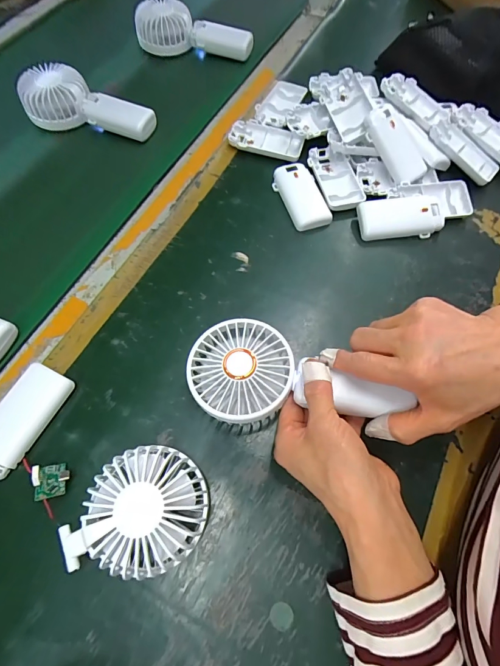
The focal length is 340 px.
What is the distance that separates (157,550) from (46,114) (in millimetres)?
536

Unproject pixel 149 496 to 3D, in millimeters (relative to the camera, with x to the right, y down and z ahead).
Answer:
(-69, 112, 236)

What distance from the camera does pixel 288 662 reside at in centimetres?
23.5

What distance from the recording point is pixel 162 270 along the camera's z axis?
0.367 metres

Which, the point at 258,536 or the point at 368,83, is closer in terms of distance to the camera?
the point at 258,536

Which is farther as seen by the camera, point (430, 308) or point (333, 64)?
point (333, 64)

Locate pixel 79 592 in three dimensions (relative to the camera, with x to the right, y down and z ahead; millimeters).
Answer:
(-124, 190, 250)

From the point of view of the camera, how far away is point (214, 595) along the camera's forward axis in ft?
0.826

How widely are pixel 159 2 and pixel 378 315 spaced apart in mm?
600

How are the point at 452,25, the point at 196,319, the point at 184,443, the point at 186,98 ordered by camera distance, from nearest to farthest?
the point at 184,443 < the point at 196,319 < the point at 452,25 < the point at 186,98

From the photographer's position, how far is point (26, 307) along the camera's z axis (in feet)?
1.218

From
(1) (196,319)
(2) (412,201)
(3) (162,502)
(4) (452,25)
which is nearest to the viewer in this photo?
(3) (162,502)

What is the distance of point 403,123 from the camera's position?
41.9 cm

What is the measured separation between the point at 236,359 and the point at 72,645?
23.1 centimetres

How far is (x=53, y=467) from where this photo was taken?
0.916 feet

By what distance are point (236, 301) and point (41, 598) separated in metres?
0.285

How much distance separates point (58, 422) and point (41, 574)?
11.2 centimetres

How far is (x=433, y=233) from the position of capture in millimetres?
387

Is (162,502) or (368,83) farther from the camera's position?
(368,83)

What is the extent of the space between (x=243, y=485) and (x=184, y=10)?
0.692 metres

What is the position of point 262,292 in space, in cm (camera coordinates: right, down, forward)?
(1.3, -4.2, 35.7)

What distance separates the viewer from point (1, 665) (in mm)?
234

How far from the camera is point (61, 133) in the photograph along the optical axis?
1.553 feet
